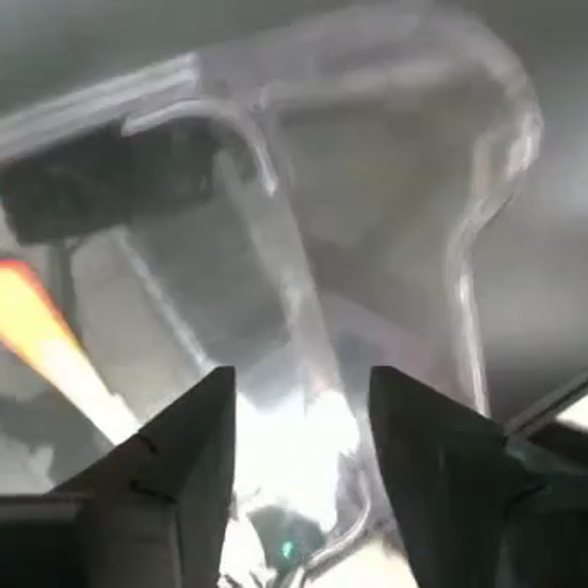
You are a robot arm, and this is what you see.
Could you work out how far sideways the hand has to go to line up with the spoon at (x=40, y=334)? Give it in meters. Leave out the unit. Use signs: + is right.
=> -0.086
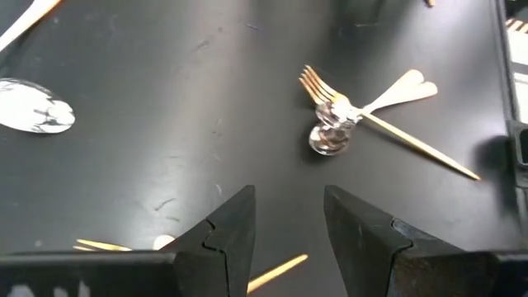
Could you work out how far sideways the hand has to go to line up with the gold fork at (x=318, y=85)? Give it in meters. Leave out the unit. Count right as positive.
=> +0.043
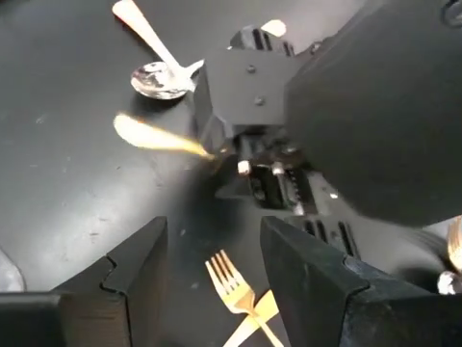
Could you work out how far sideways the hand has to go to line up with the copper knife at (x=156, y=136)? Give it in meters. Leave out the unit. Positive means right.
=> -0.039
